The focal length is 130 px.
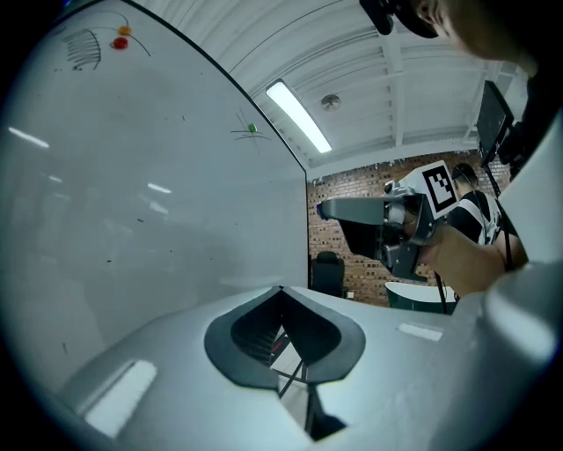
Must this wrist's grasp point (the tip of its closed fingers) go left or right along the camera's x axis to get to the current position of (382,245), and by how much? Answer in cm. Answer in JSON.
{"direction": "right", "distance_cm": 13.5}

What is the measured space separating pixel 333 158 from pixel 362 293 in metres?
2.416

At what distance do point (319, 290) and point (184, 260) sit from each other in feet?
7.042

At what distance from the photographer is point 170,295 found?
163 mm

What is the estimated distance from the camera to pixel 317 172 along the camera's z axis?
2.504 meters

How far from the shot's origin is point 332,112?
4.693 ft

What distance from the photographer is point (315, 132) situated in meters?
1.388

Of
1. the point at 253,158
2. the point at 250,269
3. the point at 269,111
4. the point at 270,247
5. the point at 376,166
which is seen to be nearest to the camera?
the point at 250,269

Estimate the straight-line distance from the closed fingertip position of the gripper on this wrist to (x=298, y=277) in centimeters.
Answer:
59.0

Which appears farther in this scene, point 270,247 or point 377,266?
point 377,266

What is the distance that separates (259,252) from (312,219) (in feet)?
7.097

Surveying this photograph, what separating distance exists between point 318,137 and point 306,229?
132.7cm

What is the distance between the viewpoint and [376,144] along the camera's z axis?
1.831 metres

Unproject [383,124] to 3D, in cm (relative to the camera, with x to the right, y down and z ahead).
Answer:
(154.9, -150.9, 144.8)

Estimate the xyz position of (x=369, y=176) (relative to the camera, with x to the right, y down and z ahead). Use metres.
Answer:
(1.451, -0.778, 1.906)

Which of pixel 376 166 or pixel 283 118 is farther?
pixel 376 166

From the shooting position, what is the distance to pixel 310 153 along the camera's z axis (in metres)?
2.449

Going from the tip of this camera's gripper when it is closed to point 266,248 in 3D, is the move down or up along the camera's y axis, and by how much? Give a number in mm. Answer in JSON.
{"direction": "down", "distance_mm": 29}

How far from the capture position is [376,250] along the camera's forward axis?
0.170 metres

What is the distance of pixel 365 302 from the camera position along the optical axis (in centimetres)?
168.2

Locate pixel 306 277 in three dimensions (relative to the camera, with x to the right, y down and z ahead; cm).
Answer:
(15.2, 32.4, 76.4)

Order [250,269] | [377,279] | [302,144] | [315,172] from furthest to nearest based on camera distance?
[315,172], [302,144], [377,279], [250,269]

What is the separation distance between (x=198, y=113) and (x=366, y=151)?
103.16 inches

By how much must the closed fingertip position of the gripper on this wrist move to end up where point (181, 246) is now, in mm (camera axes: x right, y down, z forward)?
(-178, -15, 84)

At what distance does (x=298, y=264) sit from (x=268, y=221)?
33.7 centimetres

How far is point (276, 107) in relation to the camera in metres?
1.416

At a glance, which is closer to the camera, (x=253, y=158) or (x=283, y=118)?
(x=253, y=158)
